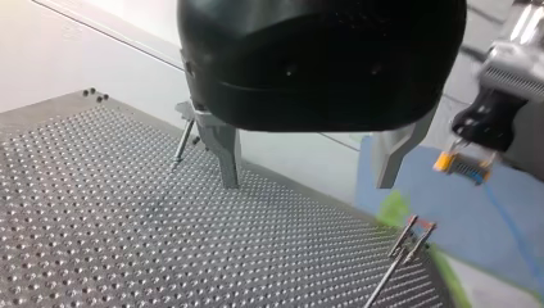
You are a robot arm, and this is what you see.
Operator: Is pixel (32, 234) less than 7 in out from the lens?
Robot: no
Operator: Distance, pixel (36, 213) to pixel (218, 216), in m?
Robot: Best guess: 0.245 m.
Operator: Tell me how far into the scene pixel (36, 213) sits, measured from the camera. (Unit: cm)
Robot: About 43.9 cm.
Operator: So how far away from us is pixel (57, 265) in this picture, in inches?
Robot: About 15.2 in from the camera.
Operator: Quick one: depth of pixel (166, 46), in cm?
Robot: I'd estimate 138.9 cm.
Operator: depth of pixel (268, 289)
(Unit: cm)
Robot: Maybe 49.5 cm.
